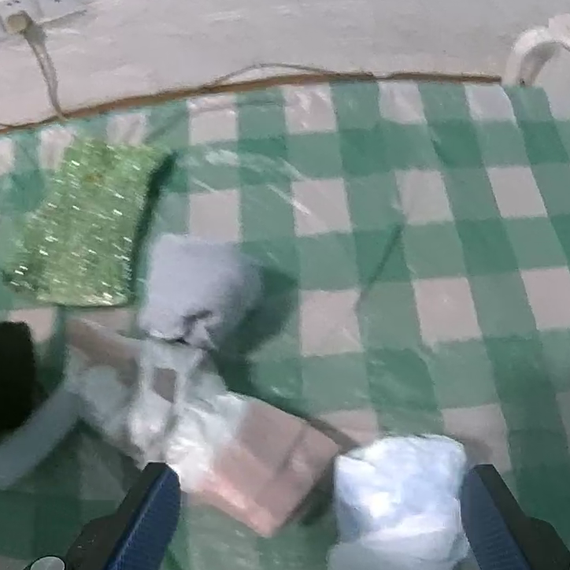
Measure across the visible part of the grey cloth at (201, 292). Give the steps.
Physical span ≈ 4.7 cm
Edge pixels: (191, 347), (211, 239)
Span in pixels = √((211 − 191)² + (347 − 239)²) = 110 px
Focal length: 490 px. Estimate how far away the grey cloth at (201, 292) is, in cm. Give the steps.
Distance = focal length × physical span / span in pixels = 490 × 4.7 / 110 = 20.9 cm
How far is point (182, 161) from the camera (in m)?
0.27
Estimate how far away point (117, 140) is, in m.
0.27
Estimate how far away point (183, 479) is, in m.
0.18
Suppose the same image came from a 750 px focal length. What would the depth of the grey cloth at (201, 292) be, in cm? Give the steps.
Distance = focal length × physical span / span in pixels = 750 × 4.7 / 110 = 32.0 cm
